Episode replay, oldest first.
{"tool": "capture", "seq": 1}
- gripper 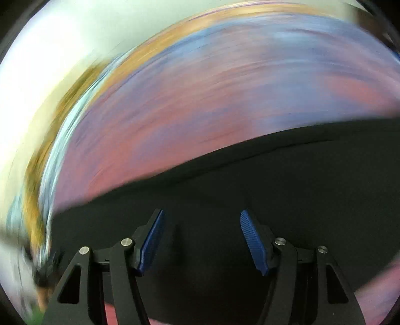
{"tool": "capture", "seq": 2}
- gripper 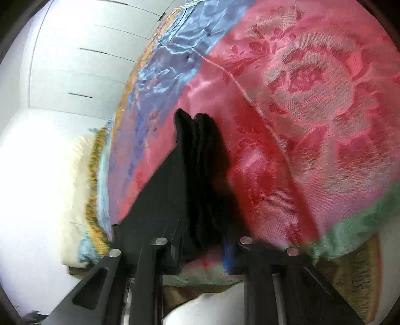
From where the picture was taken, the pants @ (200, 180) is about 11.8 centimetres away.
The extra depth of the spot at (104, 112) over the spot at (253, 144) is 204.4 centimetres.
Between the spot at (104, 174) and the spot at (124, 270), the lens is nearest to the spot at (124, 270).
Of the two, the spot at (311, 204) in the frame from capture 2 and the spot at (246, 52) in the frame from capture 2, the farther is the spot at (246, 52) in the frame from capture 2.
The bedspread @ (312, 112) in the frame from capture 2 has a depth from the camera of 7.3 centimetres.
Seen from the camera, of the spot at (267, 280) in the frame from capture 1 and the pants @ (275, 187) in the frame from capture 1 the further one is the pants @ (275, 187) in the frame from capture 1.
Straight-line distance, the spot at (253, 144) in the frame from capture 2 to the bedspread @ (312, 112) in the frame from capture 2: 5.1 centimetres.
